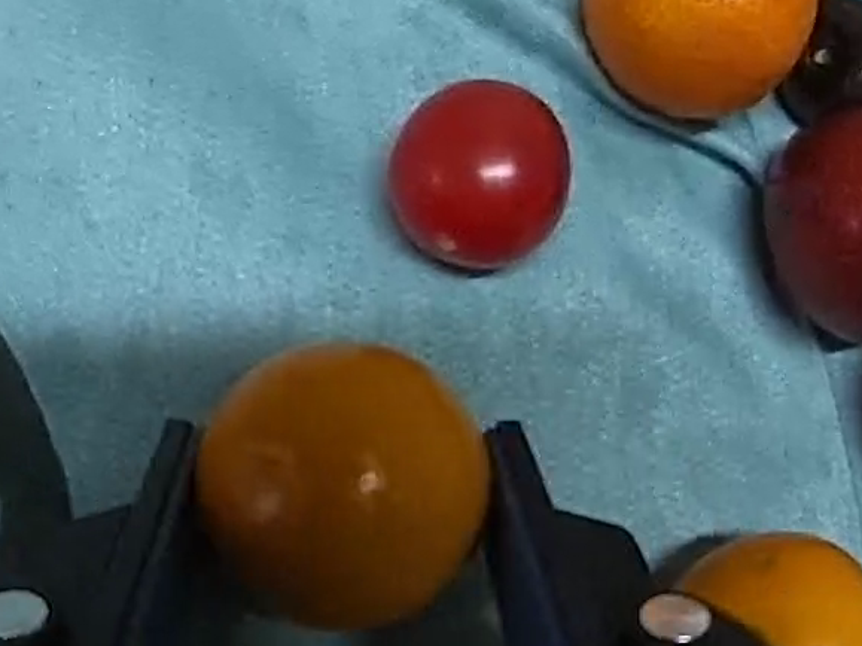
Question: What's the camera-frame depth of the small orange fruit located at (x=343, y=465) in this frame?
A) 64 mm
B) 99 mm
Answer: B

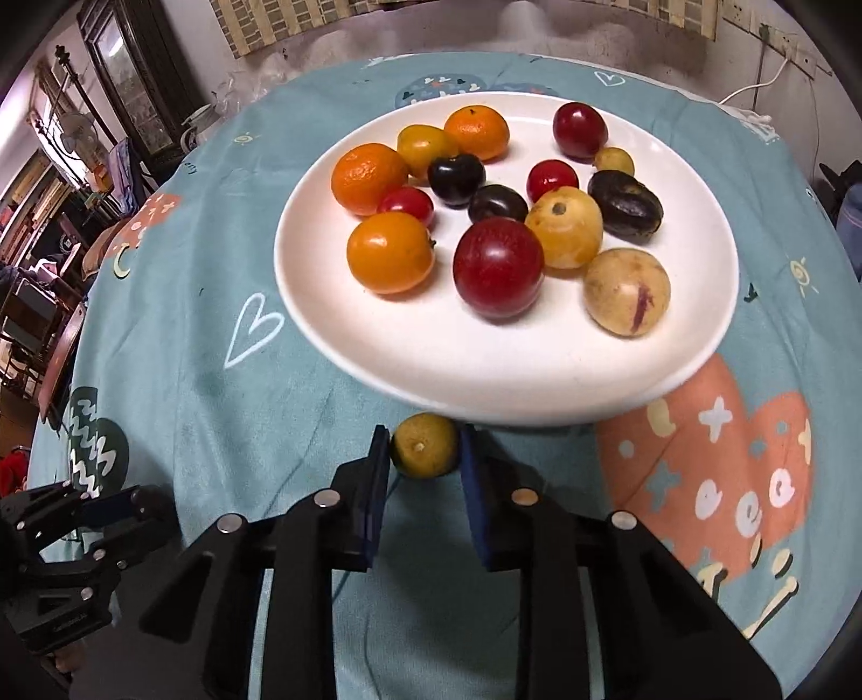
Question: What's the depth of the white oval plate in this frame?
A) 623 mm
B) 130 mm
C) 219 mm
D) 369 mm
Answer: B

